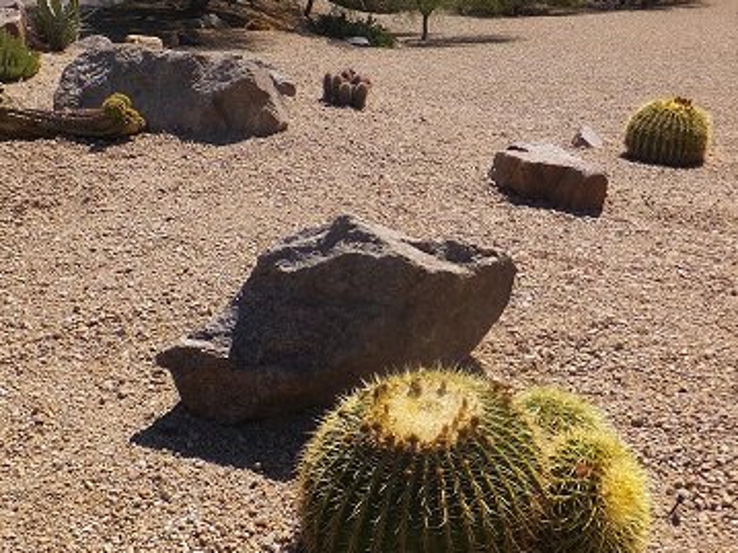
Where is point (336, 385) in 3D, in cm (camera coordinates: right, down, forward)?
(-16, 54, 556)

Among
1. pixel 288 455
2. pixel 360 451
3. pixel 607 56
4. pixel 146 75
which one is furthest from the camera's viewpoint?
pixel 607 56

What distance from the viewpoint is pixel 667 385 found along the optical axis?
6121 mm

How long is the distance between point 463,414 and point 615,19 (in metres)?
22.3

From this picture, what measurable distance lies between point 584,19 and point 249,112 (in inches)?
653

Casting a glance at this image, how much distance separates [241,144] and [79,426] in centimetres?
456

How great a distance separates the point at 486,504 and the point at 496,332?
256cm

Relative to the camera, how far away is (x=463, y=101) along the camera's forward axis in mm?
13758

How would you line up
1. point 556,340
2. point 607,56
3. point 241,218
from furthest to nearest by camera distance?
point 607,56 → point 241,218 → point 556,340

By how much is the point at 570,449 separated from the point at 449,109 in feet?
29.0

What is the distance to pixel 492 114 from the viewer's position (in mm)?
13048

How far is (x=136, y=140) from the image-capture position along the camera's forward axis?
32.2 feet

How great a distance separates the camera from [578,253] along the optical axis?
8.02 m

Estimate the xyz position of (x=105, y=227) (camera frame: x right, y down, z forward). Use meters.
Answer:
(-1.87, -0.35, 8.02)

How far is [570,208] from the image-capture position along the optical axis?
9.05 metres

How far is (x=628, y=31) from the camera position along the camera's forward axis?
73.5 feet

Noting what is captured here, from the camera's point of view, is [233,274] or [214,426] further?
[233,274]

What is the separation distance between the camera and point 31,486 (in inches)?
208

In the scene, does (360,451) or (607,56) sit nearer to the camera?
(360,451)

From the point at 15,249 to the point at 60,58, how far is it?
6592mm

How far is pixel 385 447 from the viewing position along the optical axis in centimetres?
423

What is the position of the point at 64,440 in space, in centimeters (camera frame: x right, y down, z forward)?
(-152, 82, 565)

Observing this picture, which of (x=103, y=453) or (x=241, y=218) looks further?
(x=241, y=218)
